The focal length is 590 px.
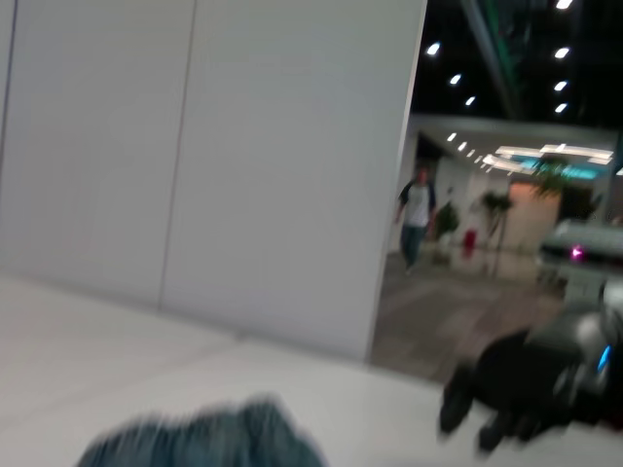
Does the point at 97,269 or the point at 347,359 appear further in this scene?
the point at 97,269

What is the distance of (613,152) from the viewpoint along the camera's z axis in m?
5.583

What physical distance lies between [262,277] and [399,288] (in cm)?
456.8

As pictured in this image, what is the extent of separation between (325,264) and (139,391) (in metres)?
0.368

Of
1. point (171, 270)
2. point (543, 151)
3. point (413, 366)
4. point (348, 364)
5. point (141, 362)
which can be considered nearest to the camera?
point (141, 362)

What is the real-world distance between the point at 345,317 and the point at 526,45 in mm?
5170

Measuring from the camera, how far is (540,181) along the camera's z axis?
577.7cm

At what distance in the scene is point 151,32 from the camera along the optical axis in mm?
1045

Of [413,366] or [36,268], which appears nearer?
[36,268]

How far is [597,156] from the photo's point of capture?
5644mm

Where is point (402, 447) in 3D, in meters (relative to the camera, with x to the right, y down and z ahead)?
(0.104, 0.225, 0.637)

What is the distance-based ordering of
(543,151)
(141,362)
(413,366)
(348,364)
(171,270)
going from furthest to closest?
(543,151), (413,366), (171,270), (348,364), (141,362)

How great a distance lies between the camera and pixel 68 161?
112.2 centimetres

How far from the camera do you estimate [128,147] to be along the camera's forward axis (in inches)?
42.27

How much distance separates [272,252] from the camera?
3.215 feet

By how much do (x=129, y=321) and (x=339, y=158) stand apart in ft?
1.426

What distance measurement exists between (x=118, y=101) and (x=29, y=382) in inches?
22.75

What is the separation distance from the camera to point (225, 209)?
100.8 centimetres

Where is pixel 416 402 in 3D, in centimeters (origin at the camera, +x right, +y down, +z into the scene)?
(14.6, 21.8, 78.3)

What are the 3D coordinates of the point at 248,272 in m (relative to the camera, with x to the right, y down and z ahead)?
(-0.095, 0.061, 0.998)

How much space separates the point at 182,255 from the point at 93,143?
0.900 ft

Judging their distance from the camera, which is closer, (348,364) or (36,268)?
(348,364)

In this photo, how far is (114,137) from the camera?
1083mm
